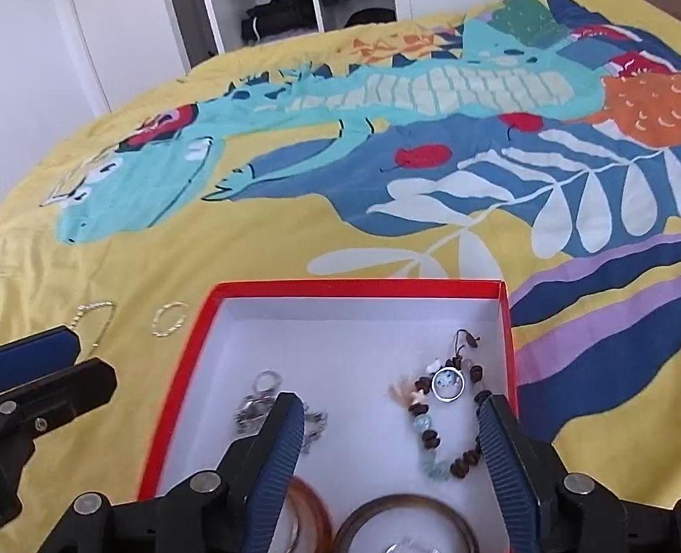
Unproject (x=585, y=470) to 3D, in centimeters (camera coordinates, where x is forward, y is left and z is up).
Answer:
(17.4, -12.8, -10.3)

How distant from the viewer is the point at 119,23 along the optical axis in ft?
5.177

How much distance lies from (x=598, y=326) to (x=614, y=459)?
92mm

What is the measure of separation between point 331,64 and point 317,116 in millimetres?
309

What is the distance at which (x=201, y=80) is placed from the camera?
960 millimetres

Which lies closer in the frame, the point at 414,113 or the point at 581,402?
the point at 581,402

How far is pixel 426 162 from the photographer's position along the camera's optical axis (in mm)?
420

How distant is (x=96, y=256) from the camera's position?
0.449 meters

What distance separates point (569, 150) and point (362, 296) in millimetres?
296

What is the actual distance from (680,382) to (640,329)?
0.048 meters

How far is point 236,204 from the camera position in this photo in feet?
1.449

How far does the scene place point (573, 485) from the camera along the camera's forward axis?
66 mm

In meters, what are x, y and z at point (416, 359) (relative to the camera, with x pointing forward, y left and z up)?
(0.258, -0.048, -0.053)

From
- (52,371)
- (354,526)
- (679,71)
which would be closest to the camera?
(52,371)

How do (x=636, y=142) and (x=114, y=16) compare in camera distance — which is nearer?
(x=636, y=142)

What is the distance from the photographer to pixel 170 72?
1688mm

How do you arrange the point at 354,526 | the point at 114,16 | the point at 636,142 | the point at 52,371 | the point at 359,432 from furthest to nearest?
the point at 114,16
the point at 636,142
the point at 359,432
the point at 354,526
the point at 52,371

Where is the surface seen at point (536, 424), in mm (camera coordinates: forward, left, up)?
(201, -107, -82)

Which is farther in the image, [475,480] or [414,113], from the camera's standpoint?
[414,113]

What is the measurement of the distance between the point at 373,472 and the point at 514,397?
0.089 m

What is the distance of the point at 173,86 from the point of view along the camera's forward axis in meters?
1.022

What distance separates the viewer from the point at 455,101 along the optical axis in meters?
0.522

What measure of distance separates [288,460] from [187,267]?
32.2cm
